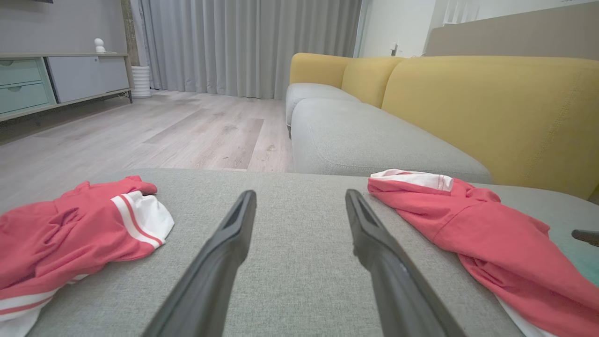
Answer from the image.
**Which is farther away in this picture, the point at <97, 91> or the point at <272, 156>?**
the point at <97, 91>

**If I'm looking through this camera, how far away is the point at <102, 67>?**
roughly 1.99 m

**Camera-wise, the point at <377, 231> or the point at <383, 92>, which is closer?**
the point at <377, 231>

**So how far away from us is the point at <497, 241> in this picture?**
roughly 0.22 m

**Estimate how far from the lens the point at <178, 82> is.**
roughly 3.41 m

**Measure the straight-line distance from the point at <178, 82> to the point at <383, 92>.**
roughly 3.12 m

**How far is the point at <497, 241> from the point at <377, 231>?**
roughly 0.23 m

